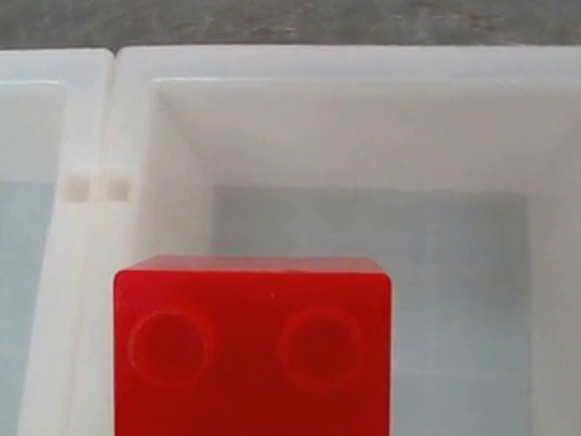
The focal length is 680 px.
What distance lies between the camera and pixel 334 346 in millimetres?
67

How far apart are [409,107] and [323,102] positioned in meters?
0.02

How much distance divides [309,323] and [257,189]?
0.16 m

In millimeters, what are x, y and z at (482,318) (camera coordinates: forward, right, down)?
(208, 58, 30)

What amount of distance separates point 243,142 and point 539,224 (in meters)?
0.09

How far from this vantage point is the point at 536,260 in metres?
0.20

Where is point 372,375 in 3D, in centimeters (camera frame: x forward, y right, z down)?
(6.7, 0.8, 1.6)

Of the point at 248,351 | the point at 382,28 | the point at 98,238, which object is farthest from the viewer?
the point at 382,28

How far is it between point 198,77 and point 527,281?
0.12 meters

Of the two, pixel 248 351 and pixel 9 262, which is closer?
pixel 248 351

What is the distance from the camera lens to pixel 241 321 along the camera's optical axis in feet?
0.22

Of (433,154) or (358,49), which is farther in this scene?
(433,154)

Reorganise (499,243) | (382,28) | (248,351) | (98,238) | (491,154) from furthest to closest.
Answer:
(382,28) → (499,243) → (491,154) → (98,238) → (248,351)

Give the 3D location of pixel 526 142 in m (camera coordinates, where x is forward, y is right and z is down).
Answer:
(0.181, 0.062, -0.020)

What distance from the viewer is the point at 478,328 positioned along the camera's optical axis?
207 mm

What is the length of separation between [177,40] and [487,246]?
0.13 meters

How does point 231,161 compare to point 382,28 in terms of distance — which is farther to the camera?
point 382,28

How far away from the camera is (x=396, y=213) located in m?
0.22

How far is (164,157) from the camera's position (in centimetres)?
16.7

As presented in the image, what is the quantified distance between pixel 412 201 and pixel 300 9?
0.08 meters

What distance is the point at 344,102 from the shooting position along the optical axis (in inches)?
6.61

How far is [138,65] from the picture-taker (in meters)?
0.16

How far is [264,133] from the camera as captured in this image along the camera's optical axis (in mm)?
187
